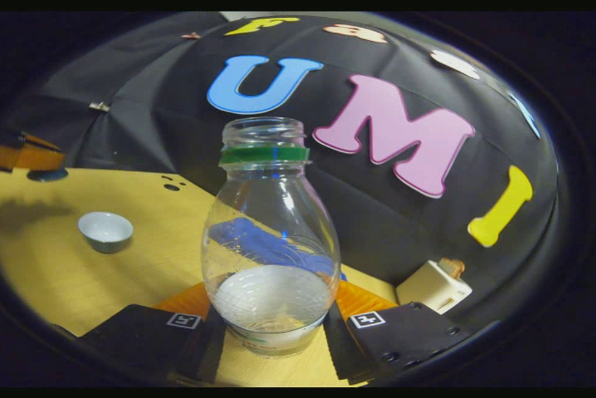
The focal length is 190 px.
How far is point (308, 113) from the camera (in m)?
0.446
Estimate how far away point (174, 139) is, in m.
0.566
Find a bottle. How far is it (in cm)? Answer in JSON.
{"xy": [270, 249], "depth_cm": 7.2}
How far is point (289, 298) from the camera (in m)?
0.075
